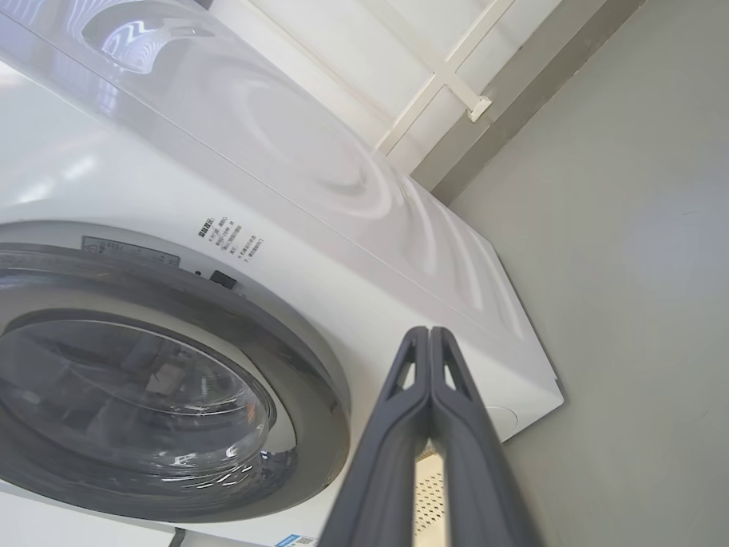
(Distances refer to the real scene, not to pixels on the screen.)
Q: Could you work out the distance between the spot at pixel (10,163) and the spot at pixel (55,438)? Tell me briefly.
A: Around 14 inches, point to point.
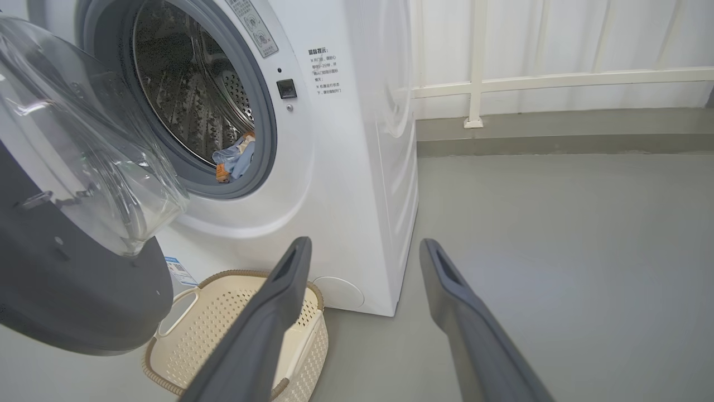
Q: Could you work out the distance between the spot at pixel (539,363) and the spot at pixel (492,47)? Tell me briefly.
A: Around 35 inches, point to point.
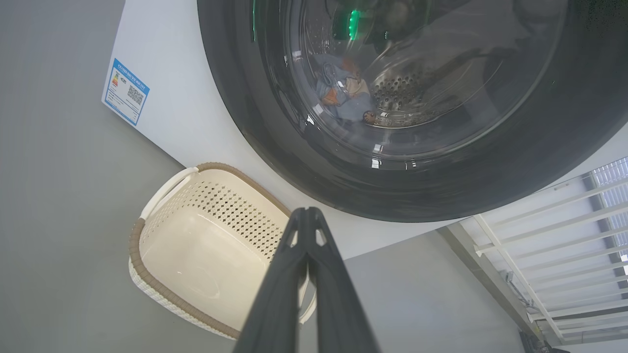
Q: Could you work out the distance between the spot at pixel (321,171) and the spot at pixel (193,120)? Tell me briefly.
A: Around 9 inches, point to point.
